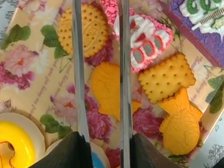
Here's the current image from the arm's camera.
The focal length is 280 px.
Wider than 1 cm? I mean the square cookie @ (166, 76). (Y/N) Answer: Y
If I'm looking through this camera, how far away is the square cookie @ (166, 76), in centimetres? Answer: 25.5 cm
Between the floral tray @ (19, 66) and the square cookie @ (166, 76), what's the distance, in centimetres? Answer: 14.6 cm
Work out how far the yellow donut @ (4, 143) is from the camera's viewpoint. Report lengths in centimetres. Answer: 27.3 cm
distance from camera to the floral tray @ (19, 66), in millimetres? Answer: 283 mm
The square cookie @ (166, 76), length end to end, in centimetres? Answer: 4.7 cm
